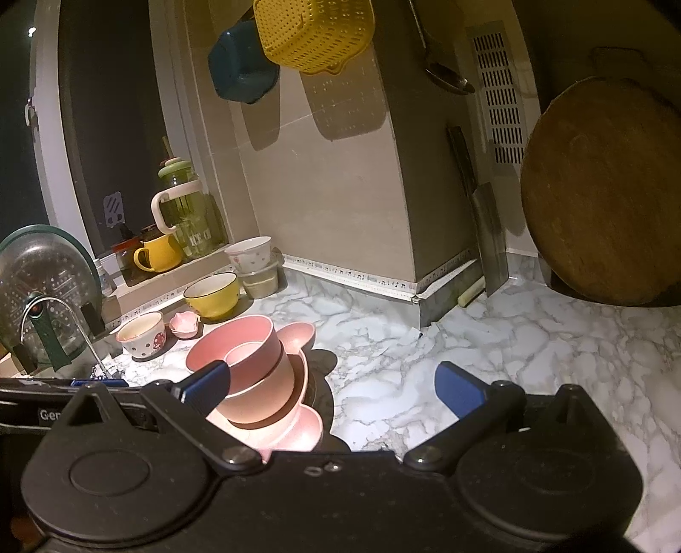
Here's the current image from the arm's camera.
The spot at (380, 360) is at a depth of 443mm.
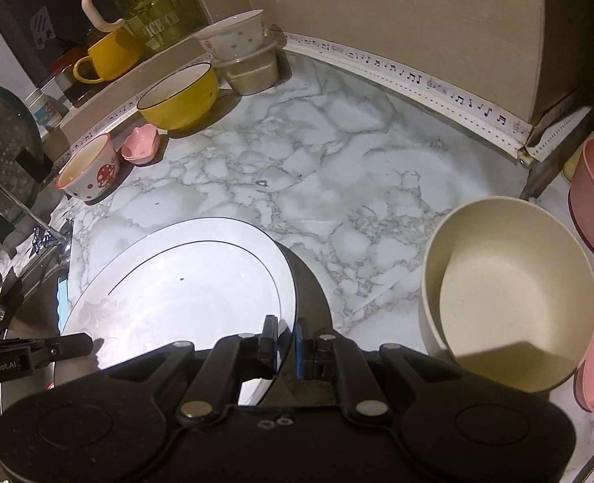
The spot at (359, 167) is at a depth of 274mm.
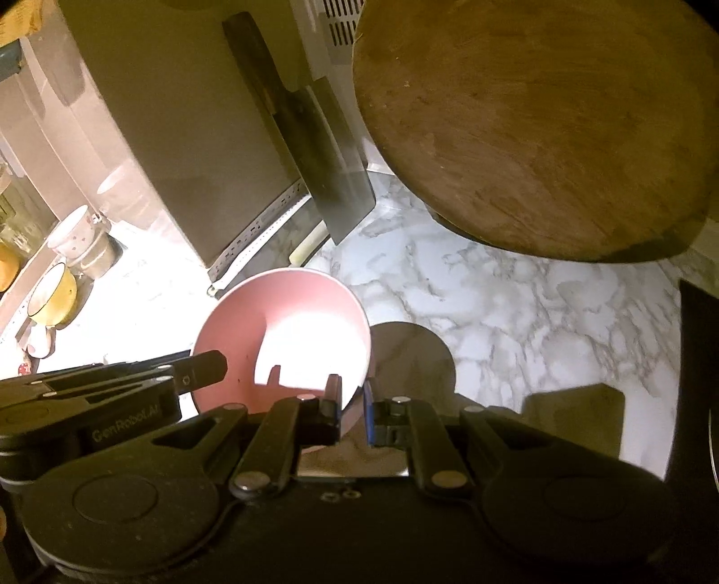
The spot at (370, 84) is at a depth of 246mm.
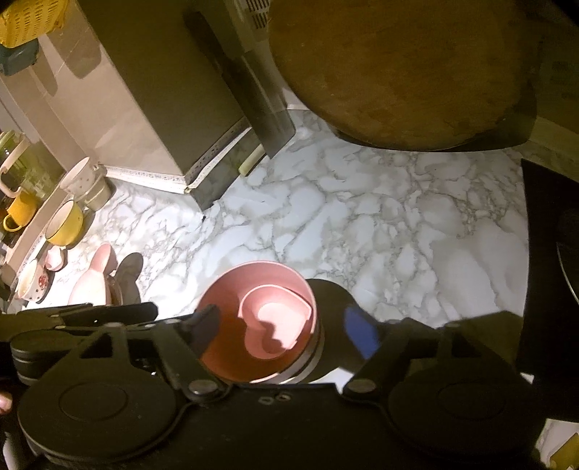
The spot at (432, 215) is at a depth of 327mm.
